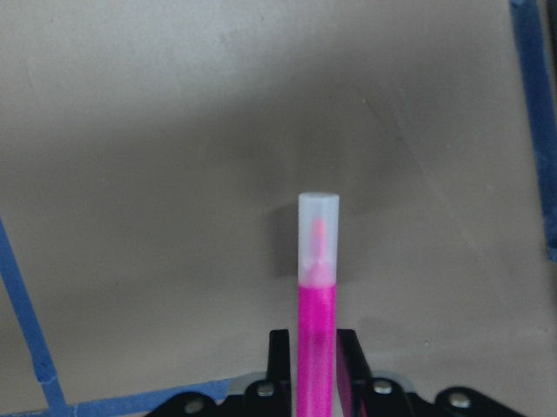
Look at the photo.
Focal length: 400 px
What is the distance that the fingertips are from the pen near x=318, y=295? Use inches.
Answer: 0.9 inches
